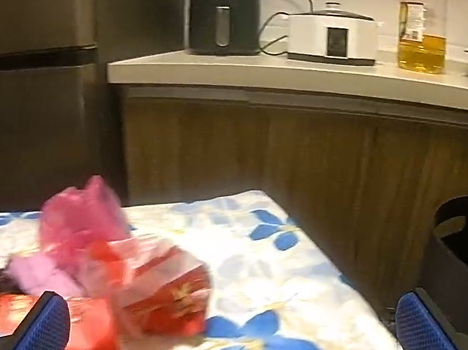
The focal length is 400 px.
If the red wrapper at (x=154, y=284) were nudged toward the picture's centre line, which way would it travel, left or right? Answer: right
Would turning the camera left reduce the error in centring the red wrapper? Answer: yes
